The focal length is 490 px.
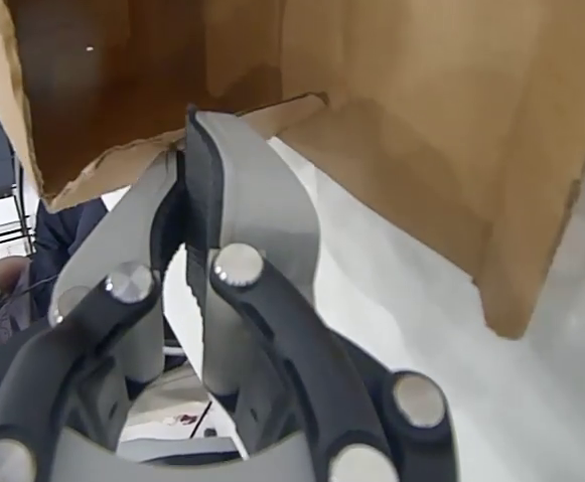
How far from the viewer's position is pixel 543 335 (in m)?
0.106

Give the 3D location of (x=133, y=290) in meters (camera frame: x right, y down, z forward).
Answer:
(-0.027, 0.009, 0.081)

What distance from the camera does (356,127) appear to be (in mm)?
124

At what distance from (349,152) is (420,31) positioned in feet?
0.130

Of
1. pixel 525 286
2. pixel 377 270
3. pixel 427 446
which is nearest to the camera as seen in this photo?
pixel 427 446

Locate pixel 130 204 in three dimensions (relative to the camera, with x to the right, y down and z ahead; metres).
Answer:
(-0.035, -0.007, 0.099)

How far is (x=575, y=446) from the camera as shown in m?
0.109

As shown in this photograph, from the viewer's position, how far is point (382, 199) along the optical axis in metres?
0.126

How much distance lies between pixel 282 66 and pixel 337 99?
0.080 ft

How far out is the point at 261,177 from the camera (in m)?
0.095

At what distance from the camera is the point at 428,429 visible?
73 millimetres

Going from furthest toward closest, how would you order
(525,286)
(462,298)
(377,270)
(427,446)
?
(377,270)
(462,298)
(525,286)
(427,446)

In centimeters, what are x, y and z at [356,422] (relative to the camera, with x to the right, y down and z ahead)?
(0.8, 2.3, 6.9)

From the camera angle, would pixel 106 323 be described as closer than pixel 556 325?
Yes

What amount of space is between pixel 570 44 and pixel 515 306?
4.7 cm

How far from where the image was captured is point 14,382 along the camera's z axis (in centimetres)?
6.5

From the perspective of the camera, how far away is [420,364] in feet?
0.461

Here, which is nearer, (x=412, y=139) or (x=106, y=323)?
(x=106, y=323)

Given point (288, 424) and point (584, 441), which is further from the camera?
point (584, 441)

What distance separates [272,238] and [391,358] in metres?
0.074

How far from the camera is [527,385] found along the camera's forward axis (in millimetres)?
113

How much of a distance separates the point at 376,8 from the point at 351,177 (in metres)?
0.045

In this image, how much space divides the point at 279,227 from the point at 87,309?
0.038 meters
